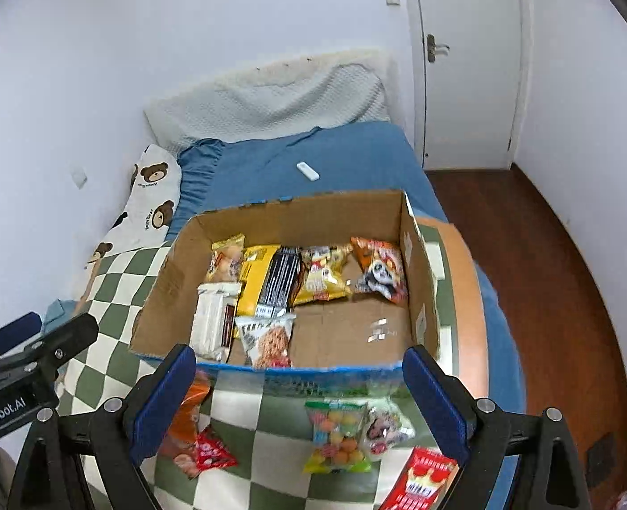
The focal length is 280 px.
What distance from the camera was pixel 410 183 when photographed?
3.525 ft

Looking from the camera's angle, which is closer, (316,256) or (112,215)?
(316,256)

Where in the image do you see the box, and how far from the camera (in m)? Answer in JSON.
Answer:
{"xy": [420, 271], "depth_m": 0.295}

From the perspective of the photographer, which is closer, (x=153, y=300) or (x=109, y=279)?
(x=153, y=300)

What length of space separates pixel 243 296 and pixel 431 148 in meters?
1.845

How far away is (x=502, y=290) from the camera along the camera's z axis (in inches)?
45.94

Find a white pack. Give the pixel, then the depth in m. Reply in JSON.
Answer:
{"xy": [383, 427], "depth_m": 0.261}

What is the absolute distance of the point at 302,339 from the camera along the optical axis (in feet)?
1.155

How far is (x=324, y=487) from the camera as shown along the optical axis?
229 millimetres

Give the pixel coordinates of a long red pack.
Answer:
(412, 498)

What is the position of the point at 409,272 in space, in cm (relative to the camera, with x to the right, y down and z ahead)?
(12.8, 2.3, 35.0)

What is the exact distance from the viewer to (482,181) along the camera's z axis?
1.714m

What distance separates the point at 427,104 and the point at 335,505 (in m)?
1.920

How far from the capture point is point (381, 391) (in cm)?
26.0

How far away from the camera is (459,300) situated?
0.326m

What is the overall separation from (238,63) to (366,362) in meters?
1.644

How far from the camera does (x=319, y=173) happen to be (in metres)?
1.224

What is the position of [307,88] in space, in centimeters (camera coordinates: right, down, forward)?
(-2.0, -94.3, 135.3)

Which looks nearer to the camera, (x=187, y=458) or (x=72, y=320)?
(x=72, y=320)

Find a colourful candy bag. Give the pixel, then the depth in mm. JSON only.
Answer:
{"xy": [338, 435], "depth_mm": 263}

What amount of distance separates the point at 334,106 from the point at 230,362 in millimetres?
1502
